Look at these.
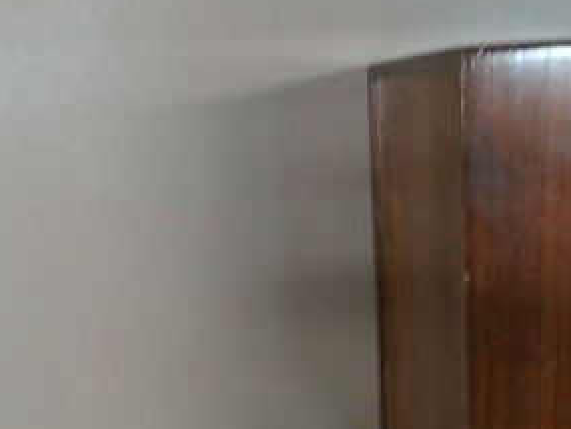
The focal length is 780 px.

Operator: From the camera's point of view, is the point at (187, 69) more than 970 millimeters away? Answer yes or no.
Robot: No.
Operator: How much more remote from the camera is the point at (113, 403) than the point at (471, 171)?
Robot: 220 millimeters.
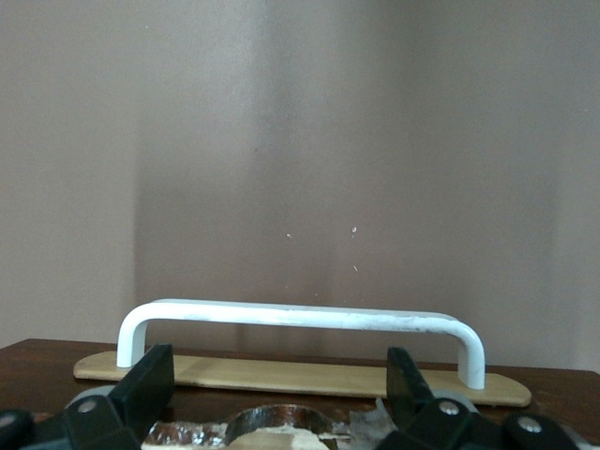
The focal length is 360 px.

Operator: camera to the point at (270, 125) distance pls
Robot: 302 millimeters.
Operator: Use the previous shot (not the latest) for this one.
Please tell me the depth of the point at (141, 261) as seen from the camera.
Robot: 600 millimeters.
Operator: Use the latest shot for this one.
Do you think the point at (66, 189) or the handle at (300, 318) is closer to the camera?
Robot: The handle at (300, 318).
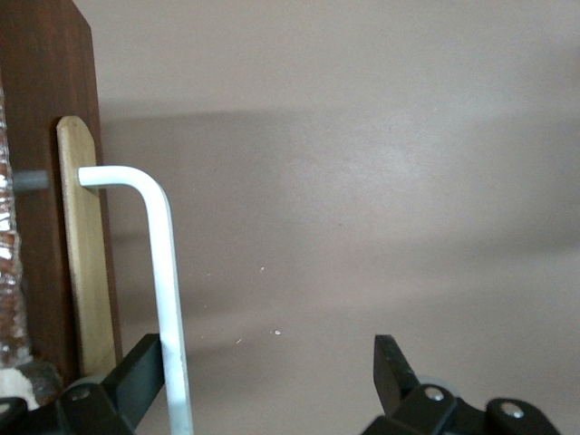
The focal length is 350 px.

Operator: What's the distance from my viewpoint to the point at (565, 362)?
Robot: 329 millimeters.
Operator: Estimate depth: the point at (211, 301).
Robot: 289 millimeters.
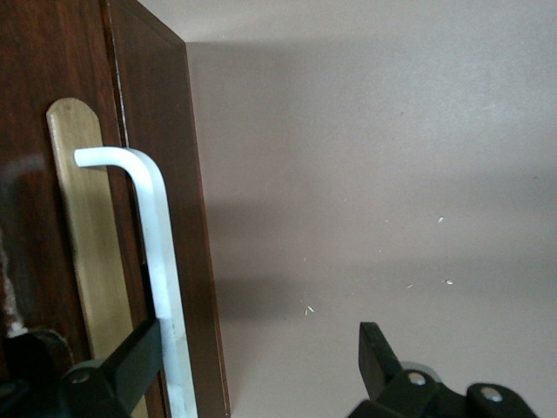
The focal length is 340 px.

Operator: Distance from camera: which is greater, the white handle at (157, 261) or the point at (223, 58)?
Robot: The point at (223, 58).
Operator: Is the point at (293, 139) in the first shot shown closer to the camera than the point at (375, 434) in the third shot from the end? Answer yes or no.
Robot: No.
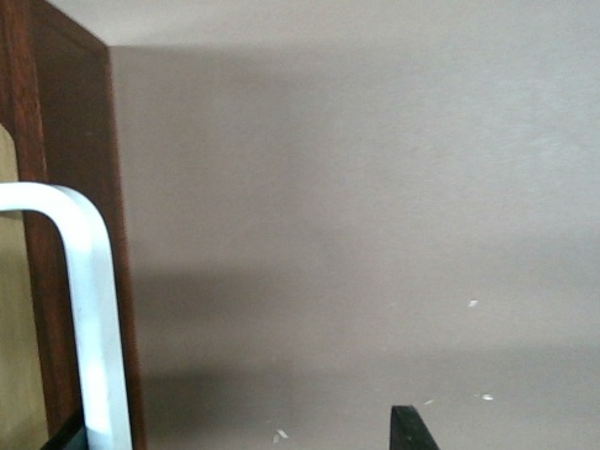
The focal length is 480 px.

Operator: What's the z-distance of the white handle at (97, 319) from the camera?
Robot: 123 millimeters.
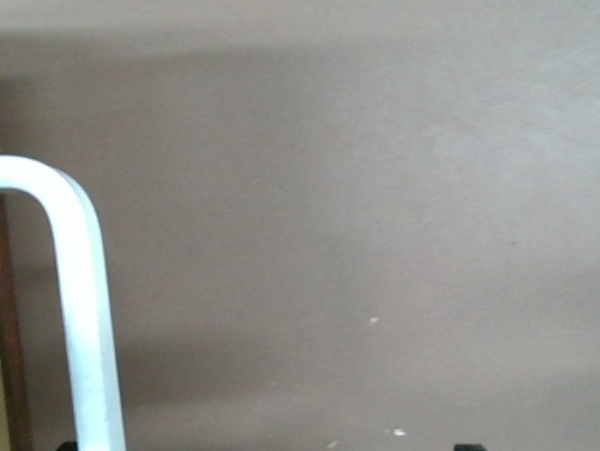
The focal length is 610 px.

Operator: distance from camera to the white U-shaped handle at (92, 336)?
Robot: 132 millimeters.
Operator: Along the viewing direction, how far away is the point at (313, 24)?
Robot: 291 millimeters.
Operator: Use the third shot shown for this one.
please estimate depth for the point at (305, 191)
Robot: 301 millimeters.
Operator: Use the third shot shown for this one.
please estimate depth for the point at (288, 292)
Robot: 298 millimeters.
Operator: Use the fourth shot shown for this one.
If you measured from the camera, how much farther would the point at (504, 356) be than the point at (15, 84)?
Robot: 174 millimeters.
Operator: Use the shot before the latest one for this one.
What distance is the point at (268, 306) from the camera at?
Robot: 278 millimeters.
